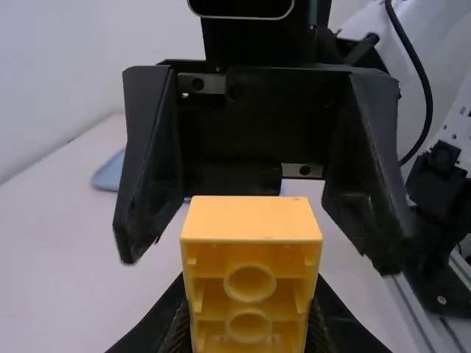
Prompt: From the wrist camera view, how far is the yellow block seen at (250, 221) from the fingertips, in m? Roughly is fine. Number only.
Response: 0.04

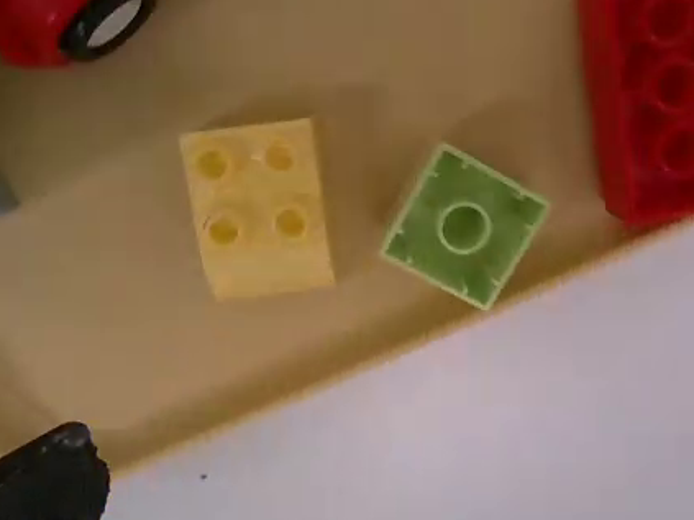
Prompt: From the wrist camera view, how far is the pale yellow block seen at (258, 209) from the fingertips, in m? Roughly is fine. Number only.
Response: 0.09

